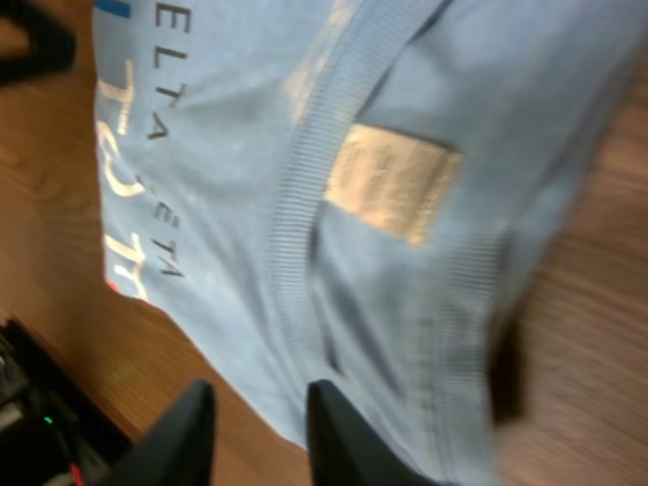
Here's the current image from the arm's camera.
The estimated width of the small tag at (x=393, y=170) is 3.3 cm.
